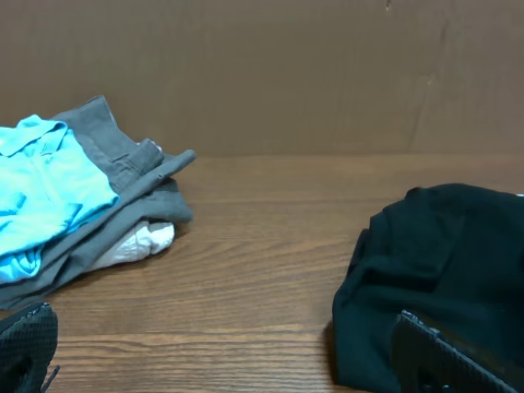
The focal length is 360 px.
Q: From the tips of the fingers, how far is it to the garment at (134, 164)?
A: 34.4 cm
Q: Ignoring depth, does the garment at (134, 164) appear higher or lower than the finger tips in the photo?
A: Higher
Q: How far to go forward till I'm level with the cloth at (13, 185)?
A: 23.7 cm
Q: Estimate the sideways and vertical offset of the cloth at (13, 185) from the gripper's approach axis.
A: Left 20.4 cm, down 6.5 cm
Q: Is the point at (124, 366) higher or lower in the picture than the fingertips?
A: Lower
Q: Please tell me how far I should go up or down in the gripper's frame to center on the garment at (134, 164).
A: Down 7.5 cm
